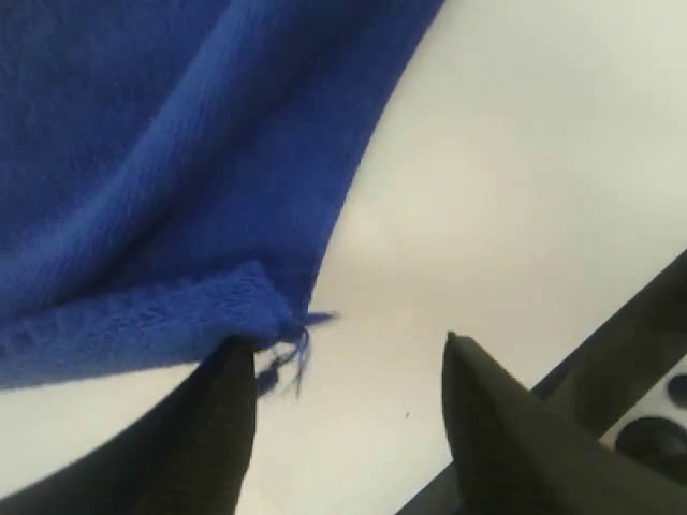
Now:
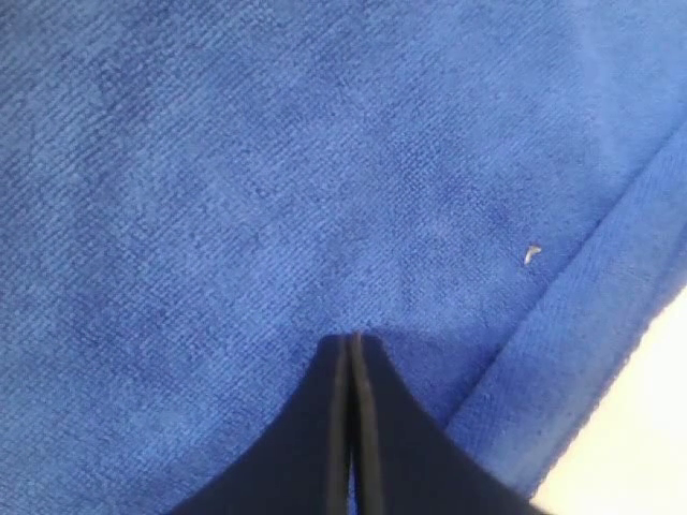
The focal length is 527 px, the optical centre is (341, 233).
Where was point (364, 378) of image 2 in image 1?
on the gripper
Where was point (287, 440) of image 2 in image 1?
on the gripper
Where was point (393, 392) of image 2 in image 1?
on the gripper
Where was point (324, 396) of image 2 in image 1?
on the gripper
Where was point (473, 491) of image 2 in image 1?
on the gripper
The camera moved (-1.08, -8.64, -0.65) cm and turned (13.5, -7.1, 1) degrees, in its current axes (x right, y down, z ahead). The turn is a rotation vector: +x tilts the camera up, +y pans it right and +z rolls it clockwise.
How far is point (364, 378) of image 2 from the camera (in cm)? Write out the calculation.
Match in image 1: it moves with the camera, so can't triangulate
Estimated depth ≈ 9.4 cm
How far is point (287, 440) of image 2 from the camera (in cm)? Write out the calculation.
Match in image 1: it moves with the camera, so can't triangulate
Estimated depth ≈ 7.6 cm
